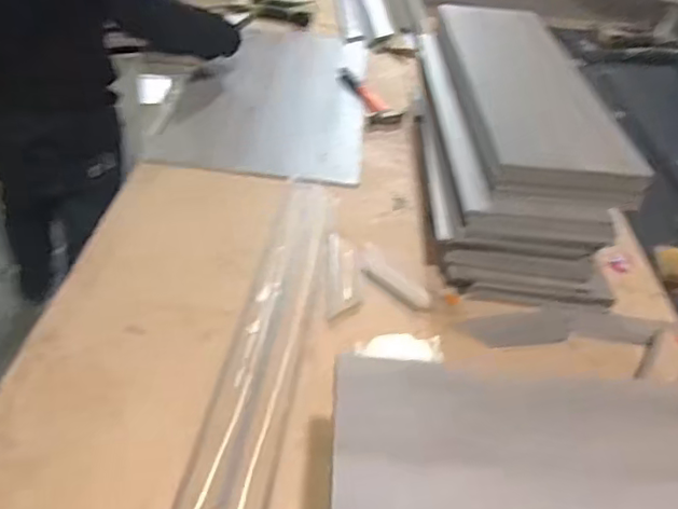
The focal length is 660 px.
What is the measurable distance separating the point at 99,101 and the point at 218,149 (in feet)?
1.427

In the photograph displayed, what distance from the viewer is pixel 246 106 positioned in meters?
1.312

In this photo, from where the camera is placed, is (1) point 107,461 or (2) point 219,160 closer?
(1) point 107,461

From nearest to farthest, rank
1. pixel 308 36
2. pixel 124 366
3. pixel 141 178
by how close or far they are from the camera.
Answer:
pixel 124 366
pixel 141 178
pixel 308 36

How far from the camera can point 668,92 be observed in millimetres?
1588

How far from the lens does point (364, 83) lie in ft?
4.757

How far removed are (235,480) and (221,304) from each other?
0.271 meters

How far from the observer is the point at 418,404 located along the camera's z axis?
1.722ft

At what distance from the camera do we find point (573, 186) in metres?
0.892

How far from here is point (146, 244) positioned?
3.073 ft

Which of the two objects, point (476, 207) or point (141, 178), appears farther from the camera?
point (141, 178)

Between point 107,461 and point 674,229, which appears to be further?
point 674,229

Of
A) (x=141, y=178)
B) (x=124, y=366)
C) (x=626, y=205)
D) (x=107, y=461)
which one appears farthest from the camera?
(x=141, y=178)

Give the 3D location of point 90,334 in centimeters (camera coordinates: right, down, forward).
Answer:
(-31.0, 10.0, 80.5)

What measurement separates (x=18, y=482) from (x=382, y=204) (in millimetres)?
666

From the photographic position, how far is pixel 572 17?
5.905 ft

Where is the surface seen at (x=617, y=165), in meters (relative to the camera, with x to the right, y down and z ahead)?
(0.368, -0.118, 0.897)

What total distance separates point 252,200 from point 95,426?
17.69 inches

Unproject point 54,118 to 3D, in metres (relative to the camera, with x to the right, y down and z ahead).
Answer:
(-0.630, -0.302, 1.429)

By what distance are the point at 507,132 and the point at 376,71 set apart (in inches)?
24.72

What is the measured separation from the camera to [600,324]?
2.997 feet

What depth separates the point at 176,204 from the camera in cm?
99.7

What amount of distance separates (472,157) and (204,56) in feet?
2.171
